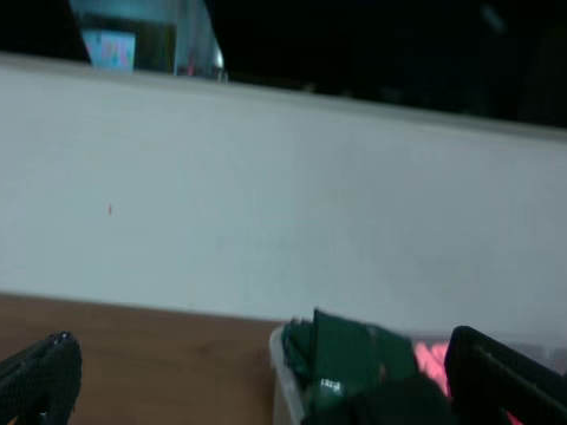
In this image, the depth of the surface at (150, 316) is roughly 61.7 centimetres.
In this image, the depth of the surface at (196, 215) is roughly 60.1 centimetres.
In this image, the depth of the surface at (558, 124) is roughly 66.8 centimetres.
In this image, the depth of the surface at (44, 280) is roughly 60.8 centimetres.
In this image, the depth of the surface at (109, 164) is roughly 56.9 centimetres.
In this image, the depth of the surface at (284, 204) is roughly 61.0 centimetres.
